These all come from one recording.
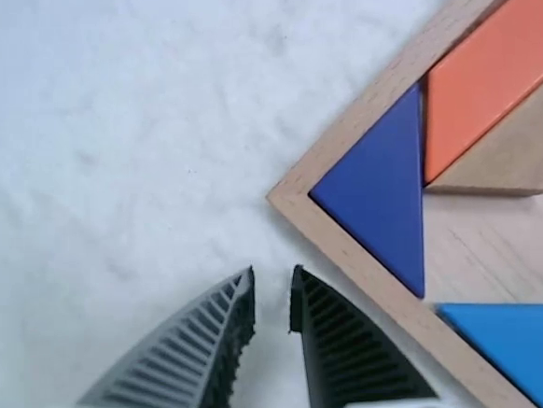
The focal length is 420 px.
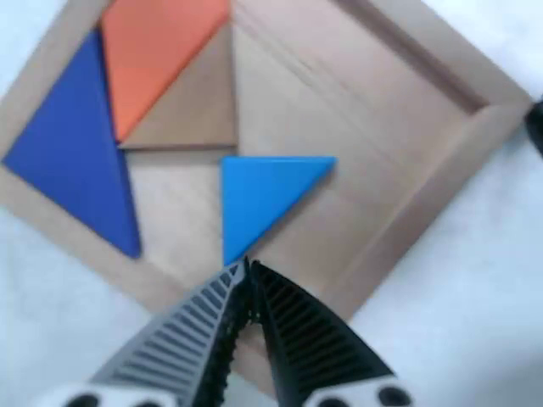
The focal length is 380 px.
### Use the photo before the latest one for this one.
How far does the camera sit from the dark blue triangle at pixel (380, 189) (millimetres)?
129 mm

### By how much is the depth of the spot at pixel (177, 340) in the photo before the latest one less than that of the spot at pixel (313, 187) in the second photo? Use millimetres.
24 mm

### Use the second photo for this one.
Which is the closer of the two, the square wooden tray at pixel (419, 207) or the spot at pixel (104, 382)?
the spot at pixel (104, 382)

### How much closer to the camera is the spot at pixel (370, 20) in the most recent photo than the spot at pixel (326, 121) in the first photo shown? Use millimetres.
28 mm

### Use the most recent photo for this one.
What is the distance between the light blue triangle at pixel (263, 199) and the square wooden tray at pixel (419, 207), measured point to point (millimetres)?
49 mm

